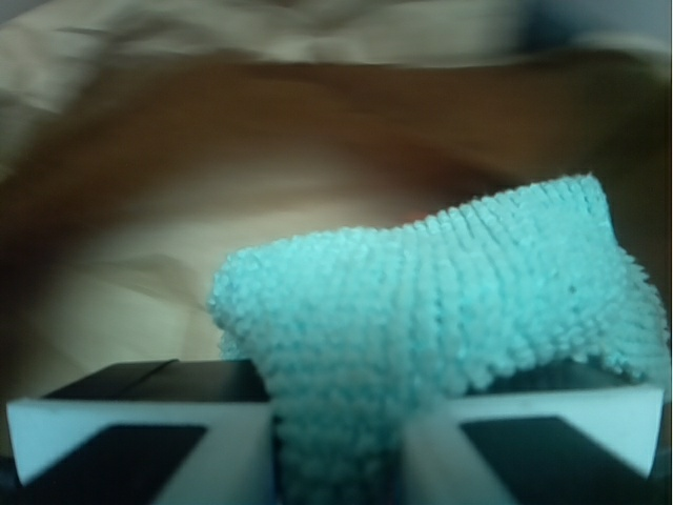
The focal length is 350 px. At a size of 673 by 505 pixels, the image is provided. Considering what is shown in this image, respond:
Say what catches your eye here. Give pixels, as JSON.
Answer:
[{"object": "blue cloth", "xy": [443, 306]}]

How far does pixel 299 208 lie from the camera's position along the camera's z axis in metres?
0.163

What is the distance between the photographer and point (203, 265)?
0.520 ft

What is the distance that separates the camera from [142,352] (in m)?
0.151

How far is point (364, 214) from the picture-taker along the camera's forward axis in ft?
0.556

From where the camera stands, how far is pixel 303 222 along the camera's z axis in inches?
6.48
